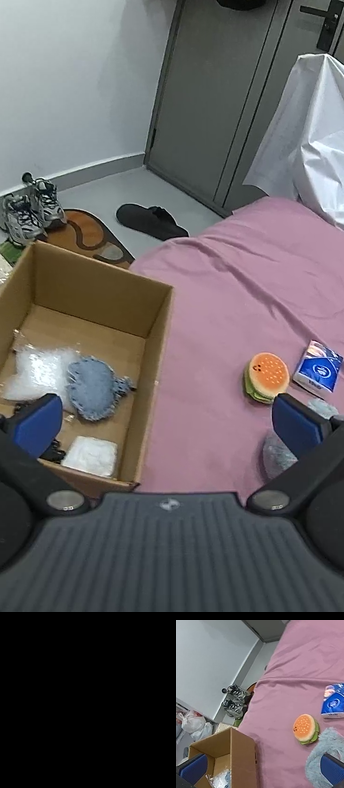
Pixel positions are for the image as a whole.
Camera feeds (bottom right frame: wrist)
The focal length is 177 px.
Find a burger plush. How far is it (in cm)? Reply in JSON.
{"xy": [306, 729], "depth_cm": 32.3}
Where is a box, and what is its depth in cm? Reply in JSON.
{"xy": [232, 745], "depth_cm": 34.1}
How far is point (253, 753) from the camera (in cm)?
38.4
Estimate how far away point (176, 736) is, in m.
1.891
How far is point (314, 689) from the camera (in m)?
0.388
